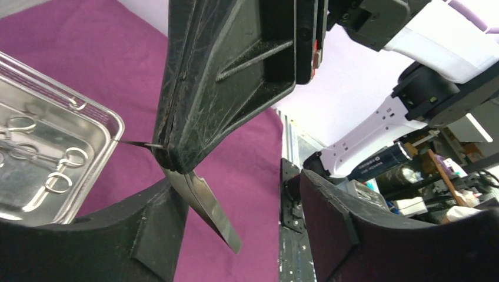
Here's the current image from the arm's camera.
Input: Q: lateral offset of the tray at (78, 127) from the end effector's fingertips. Report lengths in cm.
Output: It's 23.9cm left.
Input: how far ahead along the gripper direction is the tray at (78, 127)
Report lengths in cm.
Output: Around 16.2cm to go.
